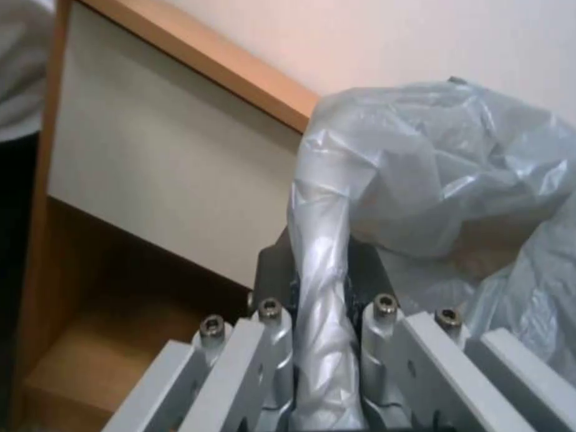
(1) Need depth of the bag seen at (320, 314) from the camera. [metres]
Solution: That's 0.104 m.
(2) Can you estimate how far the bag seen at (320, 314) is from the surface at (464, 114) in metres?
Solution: My estimate is 0.097 m.
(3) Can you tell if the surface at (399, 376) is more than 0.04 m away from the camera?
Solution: Yes.
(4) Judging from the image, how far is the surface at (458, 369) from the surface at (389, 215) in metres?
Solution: Straight line: 0.077 m.
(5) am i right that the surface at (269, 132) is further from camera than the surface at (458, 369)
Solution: Yes.
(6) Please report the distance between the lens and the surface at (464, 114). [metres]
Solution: Somewhere near 0.136 m.
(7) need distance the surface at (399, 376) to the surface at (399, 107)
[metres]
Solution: Looks like 0.087 m.
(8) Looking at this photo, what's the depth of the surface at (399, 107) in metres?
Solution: Its depth is about 0.136 m.
